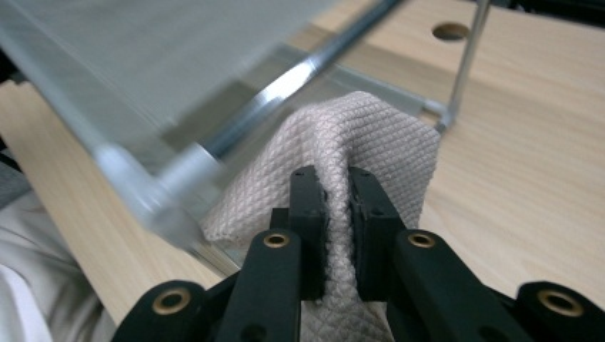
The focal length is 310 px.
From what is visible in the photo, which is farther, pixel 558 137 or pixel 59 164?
pixel 59 164

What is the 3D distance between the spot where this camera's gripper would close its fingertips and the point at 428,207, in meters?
0.200

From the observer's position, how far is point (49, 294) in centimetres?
32.2

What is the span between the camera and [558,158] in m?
0.289

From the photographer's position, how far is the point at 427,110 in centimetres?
34.8

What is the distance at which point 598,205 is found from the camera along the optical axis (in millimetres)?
259

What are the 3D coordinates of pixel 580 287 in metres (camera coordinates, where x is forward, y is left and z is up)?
(0.226, -0.204, -0.086)

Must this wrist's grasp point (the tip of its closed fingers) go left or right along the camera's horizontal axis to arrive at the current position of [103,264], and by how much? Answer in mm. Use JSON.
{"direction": "left", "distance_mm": 200}

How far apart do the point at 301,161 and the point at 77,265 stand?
0.407 m

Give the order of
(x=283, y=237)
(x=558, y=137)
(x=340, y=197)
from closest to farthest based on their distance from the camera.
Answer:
(x=283, y=237)
(x=340, y=197)
(x=558, y=137)

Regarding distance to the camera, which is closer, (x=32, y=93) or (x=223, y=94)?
(x=223, y=94)

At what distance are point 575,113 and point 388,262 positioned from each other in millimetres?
365

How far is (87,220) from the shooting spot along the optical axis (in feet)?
1.081

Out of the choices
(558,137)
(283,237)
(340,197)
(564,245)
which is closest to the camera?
(283,237)

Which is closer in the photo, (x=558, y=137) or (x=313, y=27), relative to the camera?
(x=558, y=137)

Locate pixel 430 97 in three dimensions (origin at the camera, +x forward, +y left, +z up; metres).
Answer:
(0.358, -0.149, 0.085)

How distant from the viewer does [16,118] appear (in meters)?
0.459

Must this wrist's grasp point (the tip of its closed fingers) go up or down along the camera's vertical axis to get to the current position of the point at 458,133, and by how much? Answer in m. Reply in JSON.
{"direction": "up", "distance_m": 0.046}

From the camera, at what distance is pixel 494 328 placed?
45 millimetres

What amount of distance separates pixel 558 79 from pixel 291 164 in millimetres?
388

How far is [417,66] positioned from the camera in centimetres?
39.4

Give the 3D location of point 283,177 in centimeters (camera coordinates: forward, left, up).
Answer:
(11.2, 0.7, -0.2)

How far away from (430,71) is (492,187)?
17.3 centimetres

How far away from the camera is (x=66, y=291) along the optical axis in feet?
1.091

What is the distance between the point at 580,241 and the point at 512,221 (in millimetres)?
47

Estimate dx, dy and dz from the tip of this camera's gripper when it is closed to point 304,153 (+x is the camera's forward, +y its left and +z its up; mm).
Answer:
(4, 8, 13)

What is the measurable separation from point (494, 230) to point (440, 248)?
0.238 metres
